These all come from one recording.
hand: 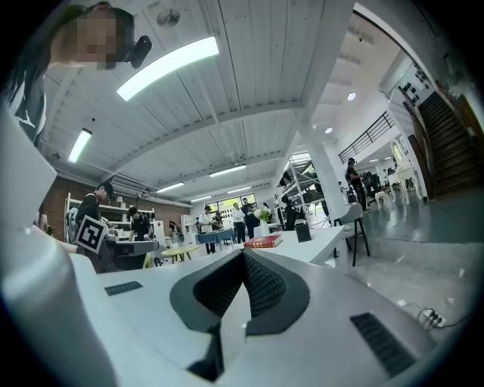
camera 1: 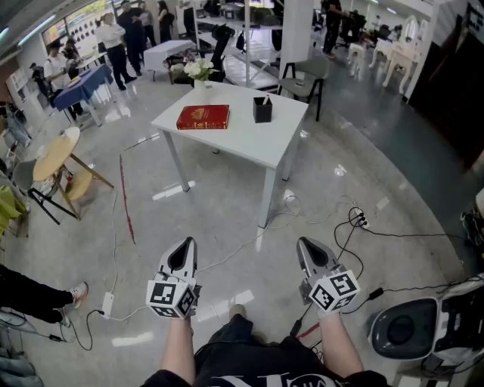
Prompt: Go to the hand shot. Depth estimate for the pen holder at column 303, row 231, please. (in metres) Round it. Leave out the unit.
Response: 0.7

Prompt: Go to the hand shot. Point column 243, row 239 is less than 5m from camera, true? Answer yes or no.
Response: Yes

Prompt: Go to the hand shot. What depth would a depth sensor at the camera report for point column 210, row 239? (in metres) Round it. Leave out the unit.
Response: 2.9

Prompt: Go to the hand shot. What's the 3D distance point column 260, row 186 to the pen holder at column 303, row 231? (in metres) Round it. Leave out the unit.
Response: 4.4

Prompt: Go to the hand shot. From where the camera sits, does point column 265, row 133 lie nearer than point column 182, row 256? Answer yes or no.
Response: No

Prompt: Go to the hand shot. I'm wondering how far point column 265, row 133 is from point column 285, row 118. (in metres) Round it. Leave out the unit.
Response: 0.6

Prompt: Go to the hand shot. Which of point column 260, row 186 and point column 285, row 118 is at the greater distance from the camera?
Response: point column 260, row 186

